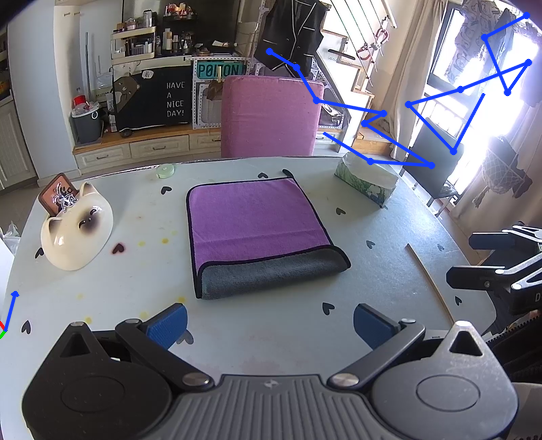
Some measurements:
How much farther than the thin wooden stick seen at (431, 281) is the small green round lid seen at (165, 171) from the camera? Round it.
about 8 centimeters

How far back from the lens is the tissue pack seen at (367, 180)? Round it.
about 64 centimeters

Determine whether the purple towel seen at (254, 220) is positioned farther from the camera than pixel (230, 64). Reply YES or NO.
NO

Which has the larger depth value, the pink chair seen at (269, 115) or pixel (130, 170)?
the pink chair seen at (269, 115)

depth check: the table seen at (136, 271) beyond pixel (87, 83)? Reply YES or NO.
NO

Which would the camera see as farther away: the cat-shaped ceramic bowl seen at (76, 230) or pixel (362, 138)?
pixel (362, 138)

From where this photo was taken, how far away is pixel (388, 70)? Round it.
about 214 centimeters

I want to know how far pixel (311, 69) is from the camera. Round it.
about 161 centimeters

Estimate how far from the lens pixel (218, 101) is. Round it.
about 161 centimeters

